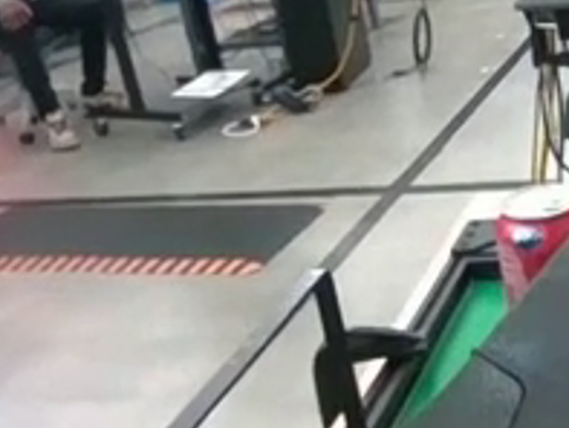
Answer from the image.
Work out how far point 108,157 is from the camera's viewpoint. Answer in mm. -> 4443
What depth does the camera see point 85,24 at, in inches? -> 178
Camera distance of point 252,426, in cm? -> 220
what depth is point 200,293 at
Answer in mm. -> 2979
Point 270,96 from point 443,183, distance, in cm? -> 150
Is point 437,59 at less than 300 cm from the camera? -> no
